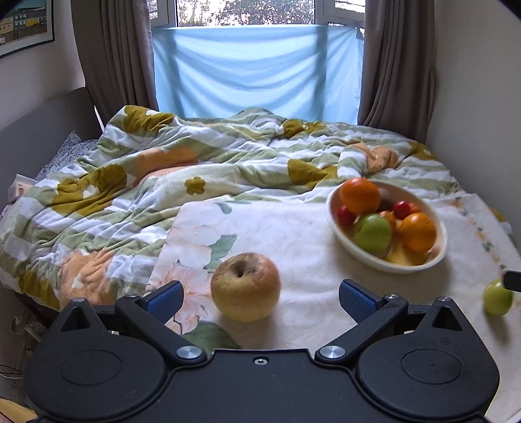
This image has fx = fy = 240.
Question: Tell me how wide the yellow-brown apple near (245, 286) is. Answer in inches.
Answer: 2.6 inches

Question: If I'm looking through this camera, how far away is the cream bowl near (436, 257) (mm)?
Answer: 251 millimetres

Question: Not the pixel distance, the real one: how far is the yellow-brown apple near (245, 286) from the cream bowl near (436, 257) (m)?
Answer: 0.243 metres

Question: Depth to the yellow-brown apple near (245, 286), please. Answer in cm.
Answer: 20.8 centimetres

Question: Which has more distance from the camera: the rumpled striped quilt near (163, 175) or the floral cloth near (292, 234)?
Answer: The rumpled striped quilt

